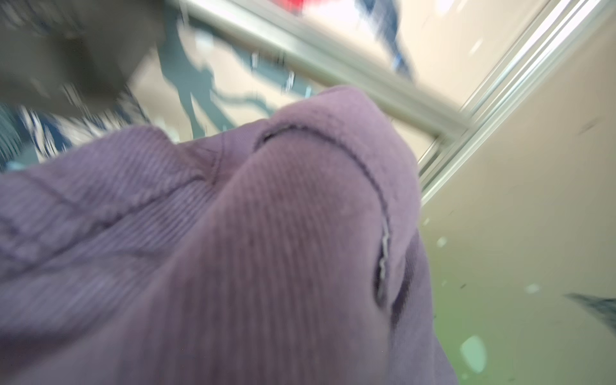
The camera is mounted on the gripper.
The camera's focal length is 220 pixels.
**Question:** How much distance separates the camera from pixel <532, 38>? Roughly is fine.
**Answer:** 11 in

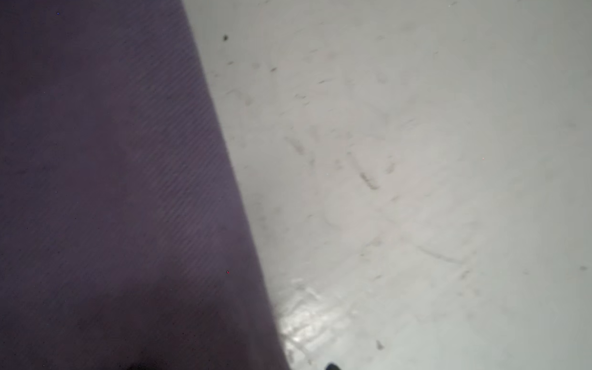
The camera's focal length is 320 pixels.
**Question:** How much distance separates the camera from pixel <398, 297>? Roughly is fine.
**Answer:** 5 in

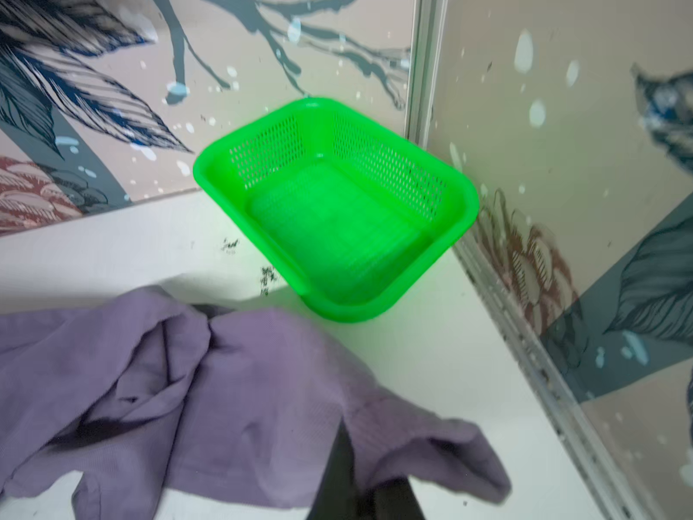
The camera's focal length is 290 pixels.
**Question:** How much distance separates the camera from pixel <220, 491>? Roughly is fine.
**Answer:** 12 in

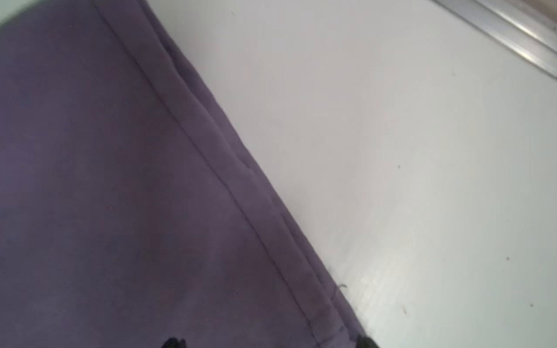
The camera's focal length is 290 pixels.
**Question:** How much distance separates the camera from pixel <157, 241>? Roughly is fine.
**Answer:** 5 in

